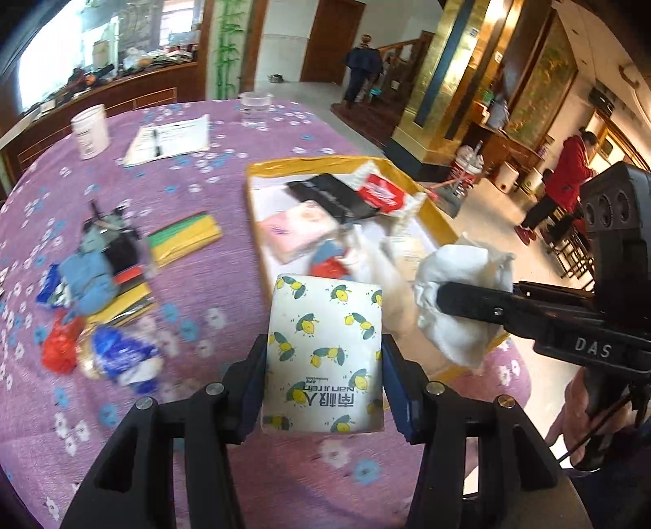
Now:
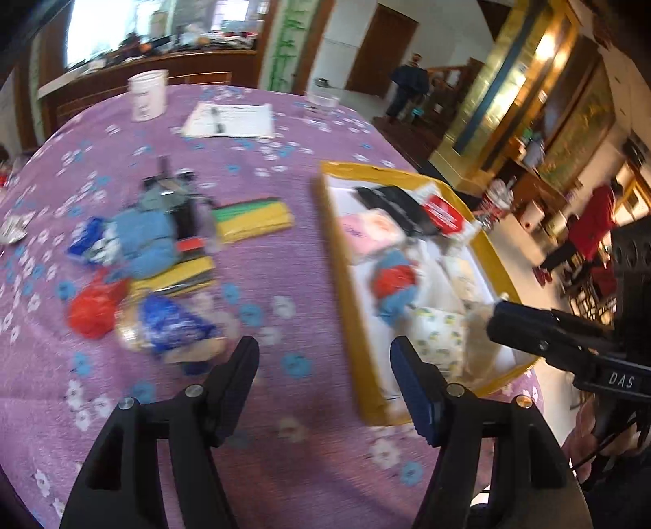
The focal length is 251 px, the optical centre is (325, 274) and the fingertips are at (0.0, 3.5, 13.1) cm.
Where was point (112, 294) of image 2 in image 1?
[70, 332]
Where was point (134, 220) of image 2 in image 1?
[77, 264]
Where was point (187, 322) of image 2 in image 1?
[130, 347]
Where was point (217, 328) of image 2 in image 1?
[156, 348]
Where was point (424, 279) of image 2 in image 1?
[360, 266]
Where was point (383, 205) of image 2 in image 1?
[314, 196]
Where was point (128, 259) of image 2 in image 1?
[77, 299]
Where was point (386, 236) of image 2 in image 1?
[316, 228]
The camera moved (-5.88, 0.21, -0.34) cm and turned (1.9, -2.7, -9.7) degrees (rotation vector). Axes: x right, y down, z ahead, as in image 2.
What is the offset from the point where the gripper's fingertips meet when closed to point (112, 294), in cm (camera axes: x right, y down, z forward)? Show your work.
Same point in image 1: (70, 332)
Lens distortion: too large to triangulate
Depth by eye ~ 13.7 cm
Right of the camera ~ -15.9 cm
Down from the camera ~ 1.5 cm
From the fingertips = (right, down, depth) - fingertips = (-15.9, 1.5, 13.7) - (0.0, 3.5, 13.1) = (-15.9, -2.0, 0.6) cm
Between the fingers? no
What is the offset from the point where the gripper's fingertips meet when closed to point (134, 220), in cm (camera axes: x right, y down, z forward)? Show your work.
Same point in image 1: (77, 264)
Lens distortion: too large to triangulate
Depth by eye ~ 14.9 cm
Right of the camera ~ -14.8 cm
Down from the camera ~ -4.2 cm
From the fingertips = (right, down, depth) - fingertips = (-14.8, -4.2, 14.9) - (0.0, 3.5, 13.1) = (-14.8, -7.7, 1.8) cm
Between the fingers? no
